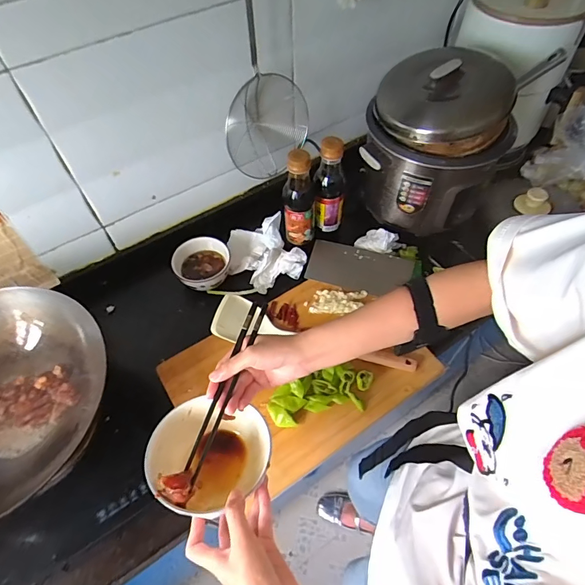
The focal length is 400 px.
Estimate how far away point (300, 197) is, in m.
0.78
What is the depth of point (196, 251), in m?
0.82
